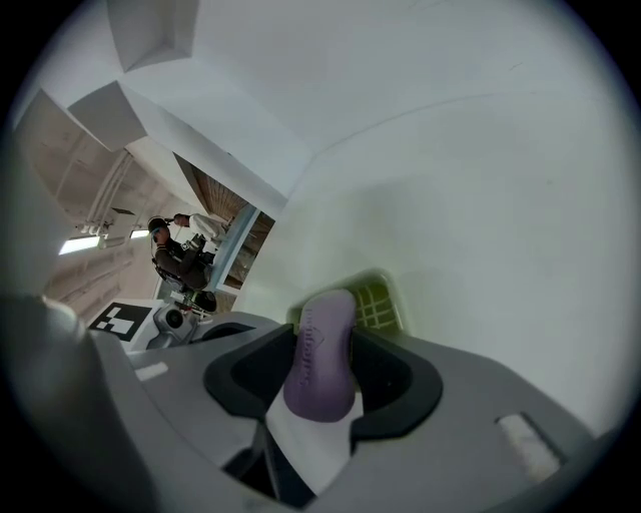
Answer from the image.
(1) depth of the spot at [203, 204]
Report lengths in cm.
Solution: 256.4 cm
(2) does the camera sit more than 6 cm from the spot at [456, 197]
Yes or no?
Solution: Yes
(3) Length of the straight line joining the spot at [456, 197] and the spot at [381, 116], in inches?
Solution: 11.3 in
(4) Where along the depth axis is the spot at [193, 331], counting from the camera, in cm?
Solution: 11.0 cm
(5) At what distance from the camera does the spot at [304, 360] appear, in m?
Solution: 0.081 m
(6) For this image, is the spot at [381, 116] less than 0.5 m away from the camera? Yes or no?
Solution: Yes
